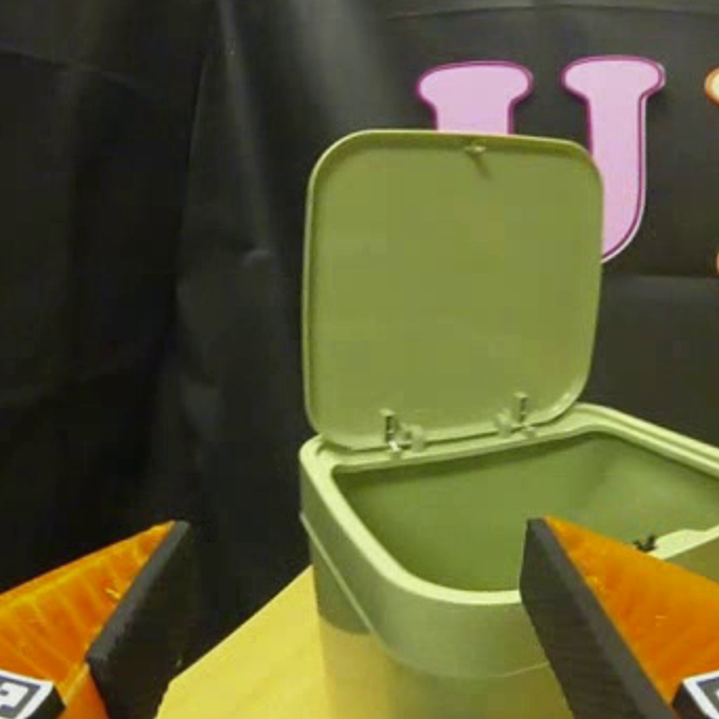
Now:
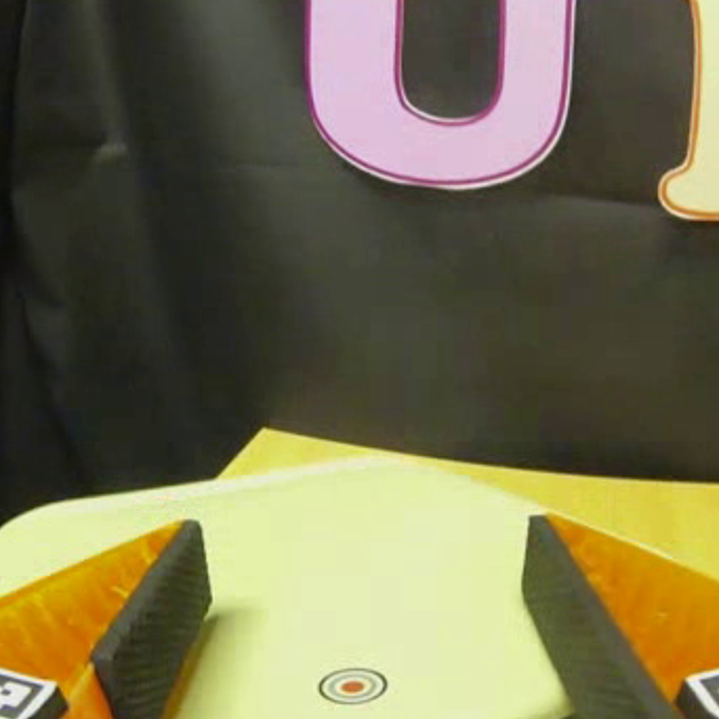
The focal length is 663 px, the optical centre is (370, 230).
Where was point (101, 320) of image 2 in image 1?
[247, 394]
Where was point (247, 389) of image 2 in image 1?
hidden
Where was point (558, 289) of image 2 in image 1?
[644, 350]
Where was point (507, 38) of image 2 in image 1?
[595, 154]
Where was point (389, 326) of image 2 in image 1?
hidden
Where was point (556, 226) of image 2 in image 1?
[640, 299]
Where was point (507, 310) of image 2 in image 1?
[604, 370]
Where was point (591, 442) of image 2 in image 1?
hidden
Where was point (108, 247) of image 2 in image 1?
[257, 330]
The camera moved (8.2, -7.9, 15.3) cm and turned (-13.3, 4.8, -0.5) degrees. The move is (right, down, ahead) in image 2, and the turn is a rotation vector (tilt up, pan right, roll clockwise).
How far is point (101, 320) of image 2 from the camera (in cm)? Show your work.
Match in image 1: (247, 394)
Lens distortion: too large to triangulate
Depth ≈ 78.2 cm
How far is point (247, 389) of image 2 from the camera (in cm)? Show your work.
Match in image 1: hidden, so can't triangulate
Depth ≈ 79.3 cm
